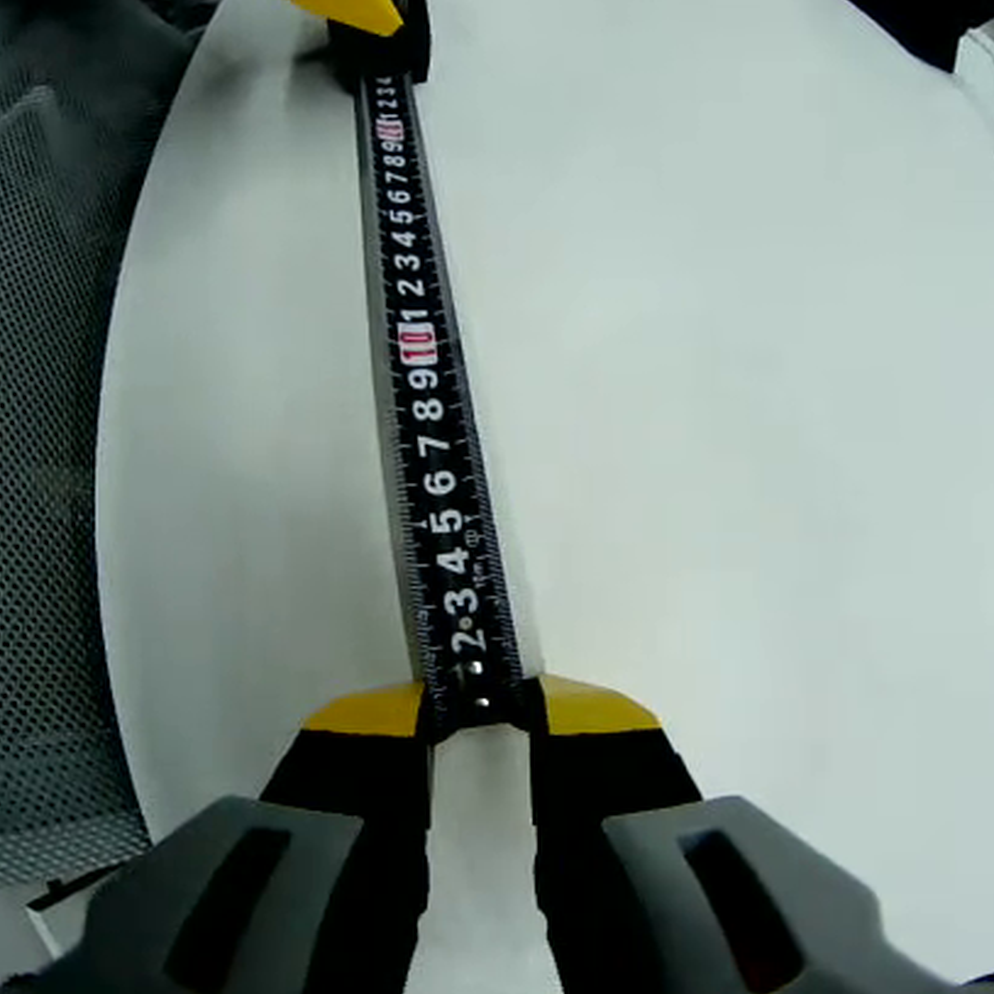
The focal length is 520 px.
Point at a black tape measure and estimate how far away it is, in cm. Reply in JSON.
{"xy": [443, 523], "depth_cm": 12.7}
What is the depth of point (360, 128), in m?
0.181
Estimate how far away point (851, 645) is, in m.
0.123
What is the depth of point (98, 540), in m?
0.143
